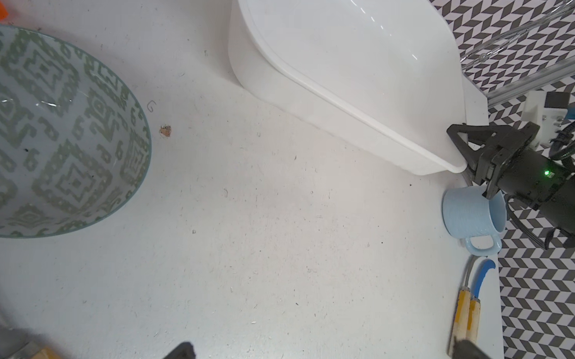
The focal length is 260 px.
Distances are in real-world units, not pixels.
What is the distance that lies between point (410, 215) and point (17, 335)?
1.619ft

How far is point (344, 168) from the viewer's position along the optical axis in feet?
1.257

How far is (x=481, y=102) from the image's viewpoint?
708 mm

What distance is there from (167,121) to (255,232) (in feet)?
0.451

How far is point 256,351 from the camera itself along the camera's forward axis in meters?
0.268

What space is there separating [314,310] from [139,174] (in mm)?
240

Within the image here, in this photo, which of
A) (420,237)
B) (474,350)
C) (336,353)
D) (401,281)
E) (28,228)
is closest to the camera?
(474,350)

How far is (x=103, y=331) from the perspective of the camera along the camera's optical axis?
0.693ft

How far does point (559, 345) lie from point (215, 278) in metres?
0.814

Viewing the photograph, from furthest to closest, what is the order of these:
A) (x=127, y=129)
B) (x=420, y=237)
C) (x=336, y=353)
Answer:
(x=420, y=237), (x=336, y=353), (x=127, y=129)

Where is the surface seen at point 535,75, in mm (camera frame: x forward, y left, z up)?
(668, -671, 265)

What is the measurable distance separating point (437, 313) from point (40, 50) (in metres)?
0.597

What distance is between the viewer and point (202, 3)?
312 mm

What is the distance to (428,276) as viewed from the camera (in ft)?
1.479

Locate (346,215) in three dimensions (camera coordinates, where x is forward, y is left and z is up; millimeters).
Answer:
(370, -88, -50)

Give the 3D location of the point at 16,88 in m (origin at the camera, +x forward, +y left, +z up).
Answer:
(0.199, 0.183, 0.057)

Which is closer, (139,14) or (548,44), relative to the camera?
(139,14)

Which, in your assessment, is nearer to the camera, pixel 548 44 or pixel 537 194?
pixel 537 194

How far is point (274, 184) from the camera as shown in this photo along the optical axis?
31.7 centimetres

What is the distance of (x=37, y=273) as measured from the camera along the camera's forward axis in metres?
0.201

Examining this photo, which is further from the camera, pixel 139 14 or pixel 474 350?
pixel 139 14

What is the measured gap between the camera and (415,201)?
468 millimetres

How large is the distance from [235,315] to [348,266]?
16.7 centimetres
